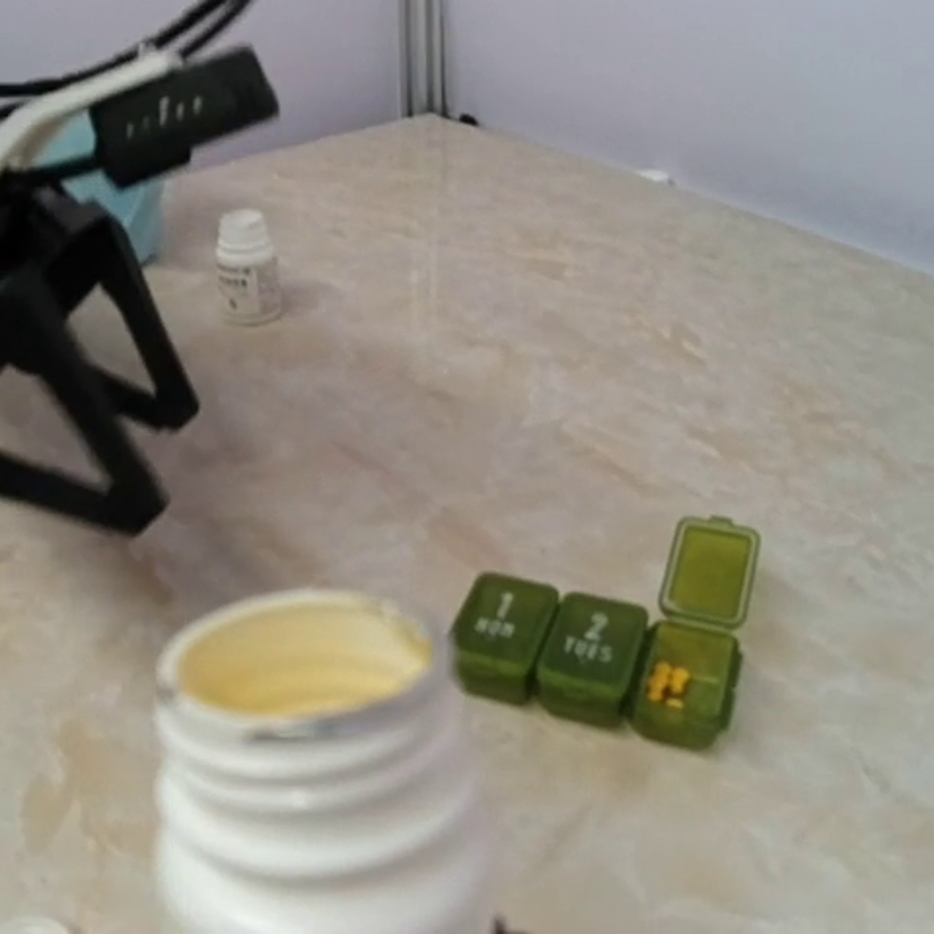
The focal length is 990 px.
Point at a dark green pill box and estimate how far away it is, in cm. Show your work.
Pixel: (501, 627)
Opposite edges: (481, 696), (516, 579)
Span in the image = sqrt((516 - 481)**2 + (696 - 579)**2) = 122 px
True span ~ 4.0 cm
Distance from the camera = focal length * true span / span in the image = 990 * 4.0 / 122 = 32.5 cm
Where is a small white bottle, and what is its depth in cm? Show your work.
Pixel: (250, 281)
Opposite edges: (241, 211), (254, 323)
Span in the image = sqrt((254 - 241)**2 + (323 - 211)**2) = 113 px
True span ~ 6.2 cm
Distance from the camera = focal length * true span / span in the image = 990 * 6.2 / 113 = 54.3 cm
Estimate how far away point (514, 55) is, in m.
0.85
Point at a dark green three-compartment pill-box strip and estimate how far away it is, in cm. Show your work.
Pixel: (586, 652)
Opposite edges: (475, 582), (736, 640)
Span in the image = sqrt((736 - 475)**2 + (640 - 582)**2) = 267 px
True span ~ 8.5 cm
Distance from the camera = focal length * true span / span in the image = 990 * 8.5 / 267 = 31.5 cm
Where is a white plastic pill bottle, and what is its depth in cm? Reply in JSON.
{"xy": [318, 789], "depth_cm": 6.3}
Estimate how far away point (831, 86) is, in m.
0.62
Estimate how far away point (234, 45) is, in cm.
82.1
